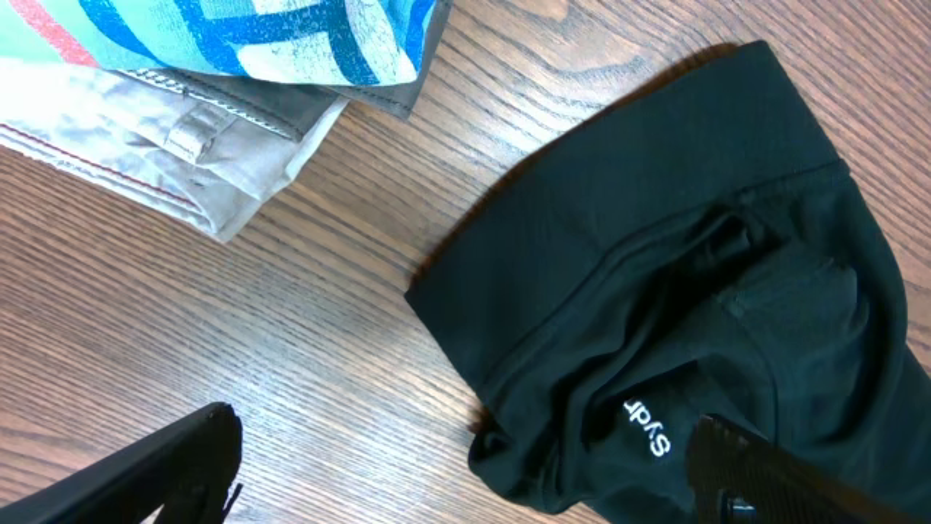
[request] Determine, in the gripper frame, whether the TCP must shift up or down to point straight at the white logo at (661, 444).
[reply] In gripper coordinates, the vertical direction toward the white logo at (661, 444) is down.
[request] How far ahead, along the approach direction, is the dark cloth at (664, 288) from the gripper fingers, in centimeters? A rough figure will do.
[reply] About 12 centimeters.
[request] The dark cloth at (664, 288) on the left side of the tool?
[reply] no
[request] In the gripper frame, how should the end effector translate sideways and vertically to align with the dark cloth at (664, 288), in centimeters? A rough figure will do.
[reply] The gripper should go 9 centimeters right and 3 centimeters down.
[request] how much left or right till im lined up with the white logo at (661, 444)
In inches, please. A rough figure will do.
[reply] Probably 3 inches right.
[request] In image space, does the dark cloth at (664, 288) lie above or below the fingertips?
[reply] In the photo, the dark cloth at (664, 288) is above the fingertips.
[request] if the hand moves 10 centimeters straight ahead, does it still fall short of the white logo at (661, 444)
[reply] no
